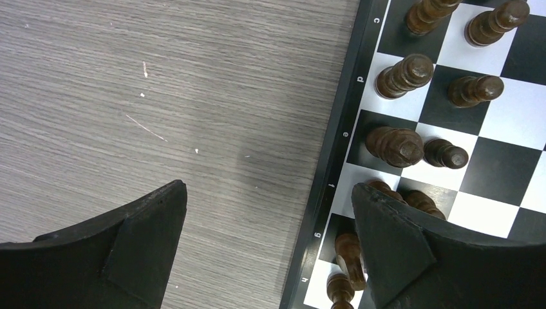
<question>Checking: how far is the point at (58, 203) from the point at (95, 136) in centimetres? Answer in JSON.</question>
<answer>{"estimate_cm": 6.7}</answer>
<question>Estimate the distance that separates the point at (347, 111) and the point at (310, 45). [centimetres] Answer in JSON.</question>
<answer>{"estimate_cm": 4.9}</answer>
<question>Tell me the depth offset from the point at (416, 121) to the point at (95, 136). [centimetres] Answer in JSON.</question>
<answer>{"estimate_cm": 5.6}</answer>
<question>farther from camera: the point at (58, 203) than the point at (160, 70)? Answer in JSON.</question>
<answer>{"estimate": true}</answer>
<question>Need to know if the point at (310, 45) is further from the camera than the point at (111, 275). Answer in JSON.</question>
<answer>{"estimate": true}</answer>
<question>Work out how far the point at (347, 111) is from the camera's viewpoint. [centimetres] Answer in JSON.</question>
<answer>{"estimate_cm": 15.8}</answer>
